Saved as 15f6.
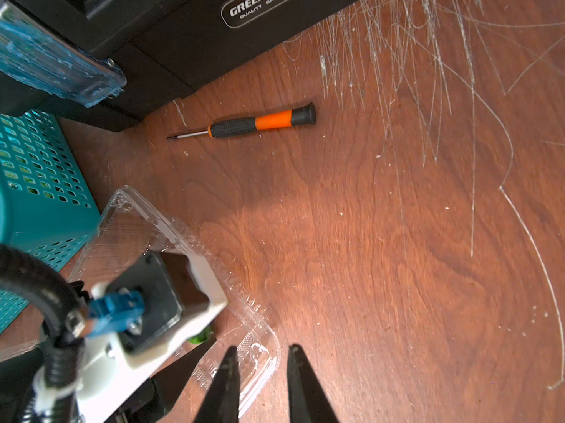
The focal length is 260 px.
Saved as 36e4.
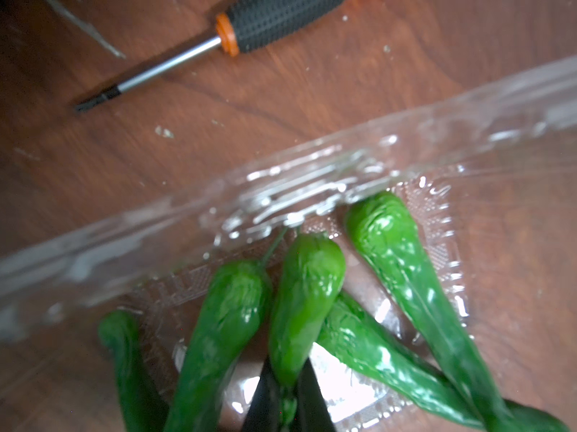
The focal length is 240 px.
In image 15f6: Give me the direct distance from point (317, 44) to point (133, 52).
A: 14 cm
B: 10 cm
A

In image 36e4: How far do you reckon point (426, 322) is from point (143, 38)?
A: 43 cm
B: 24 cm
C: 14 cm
C

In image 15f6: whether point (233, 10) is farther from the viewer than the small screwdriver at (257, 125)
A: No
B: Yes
A

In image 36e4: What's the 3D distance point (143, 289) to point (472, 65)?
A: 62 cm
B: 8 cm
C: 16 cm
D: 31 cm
C

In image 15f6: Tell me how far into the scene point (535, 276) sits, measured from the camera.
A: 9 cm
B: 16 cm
B

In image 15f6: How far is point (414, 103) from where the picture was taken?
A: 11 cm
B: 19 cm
B

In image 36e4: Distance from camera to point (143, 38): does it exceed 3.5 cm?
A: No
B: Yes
B

